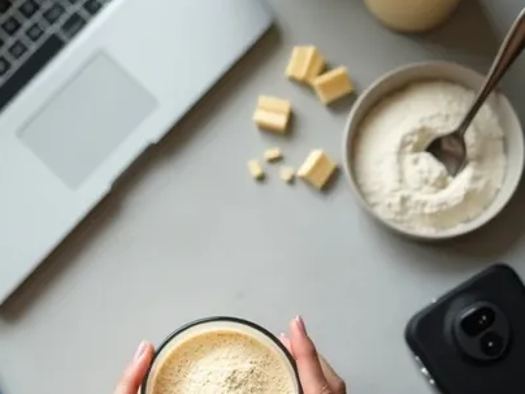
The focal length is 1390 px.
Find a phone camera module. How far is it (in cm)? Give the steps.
Position in the image: (482, 332)
Endpoints: (465, 307), (498, 359)
Size in pixels = √((498 - 465)² + (359 - 307)²) = 62 px
Actual size ≈ 3.9 cm
Distance = focal length × actual size / size in pixels = 1390 × 3.9 / 62 = 87.4 cm
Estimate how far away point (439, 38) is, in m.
0.921
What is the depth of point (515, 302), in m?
0.880
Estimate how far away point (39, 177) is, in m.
0.902
